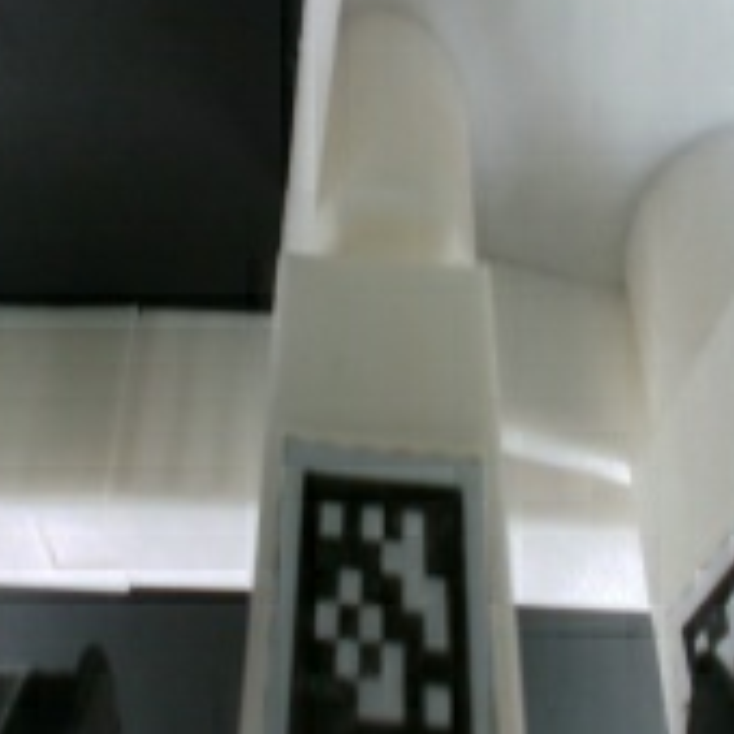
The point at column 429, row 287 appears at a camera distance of 0.106 m.
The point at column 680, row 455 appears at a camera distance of 0.127 m.
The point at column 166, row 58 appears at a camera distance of 0.129 m.
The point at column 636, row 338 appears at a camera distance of 0.149 m.
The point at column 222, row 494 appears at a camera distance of 0.145 m.
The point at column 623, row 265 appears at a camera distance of 0.152 m.
